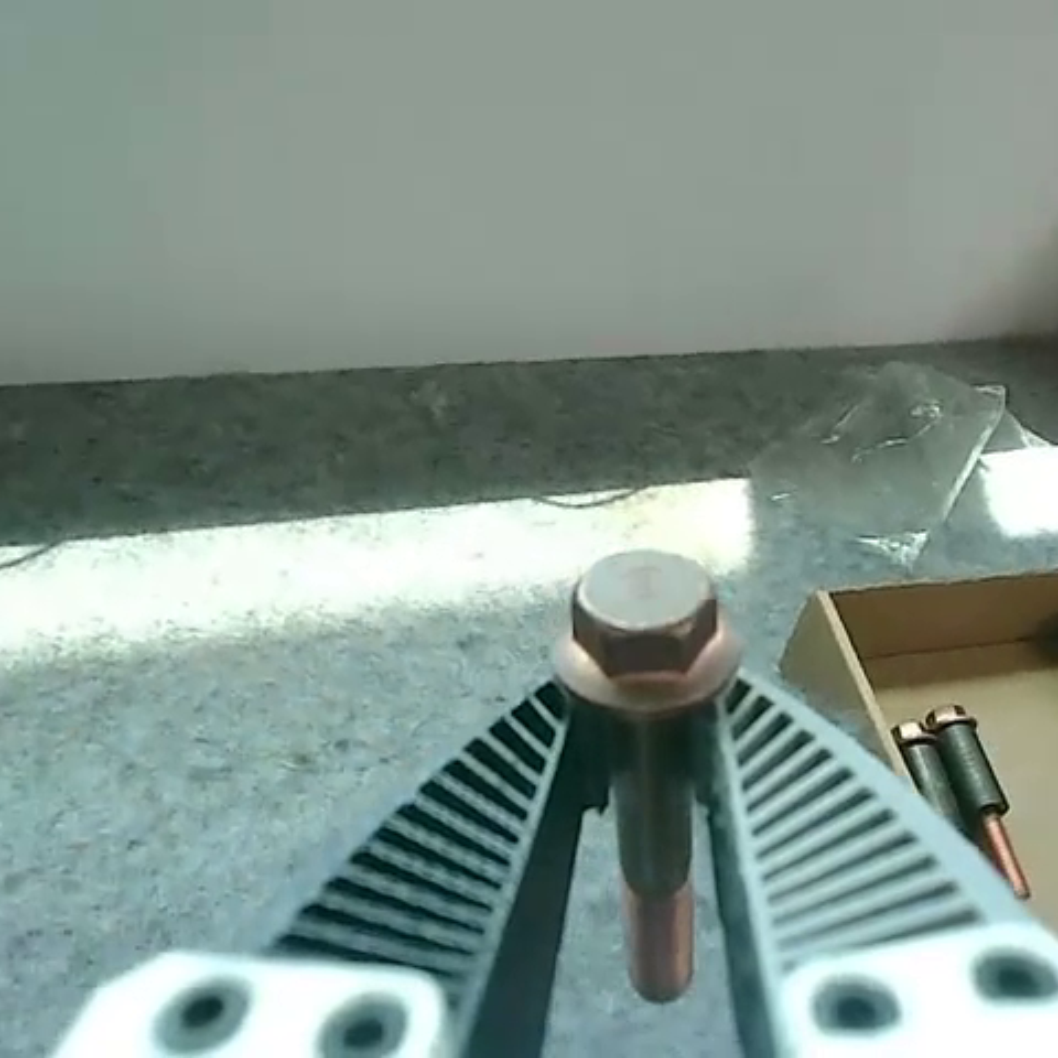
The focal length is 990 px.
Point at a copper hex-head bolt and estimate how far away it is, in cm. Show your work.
Location: (977, 787)
Edge pixels: (942, 706), (1025, 898)
Span in the image = √((1025 - 942)² + (898 - 706)²) = 209 px
Real span ≈ 7.3 cm
Distance from the camera = focal length · real span / span in the image = 990 · 7.3 / 209 = 34.6 cm
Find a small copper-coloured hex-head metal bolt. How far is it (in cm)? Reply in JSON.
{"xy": [649, 651], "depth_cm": 11.0}
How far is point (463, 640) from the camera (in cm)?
39.1
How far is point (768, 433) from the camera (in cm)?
52.6
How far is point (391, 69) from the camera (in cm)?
40.5
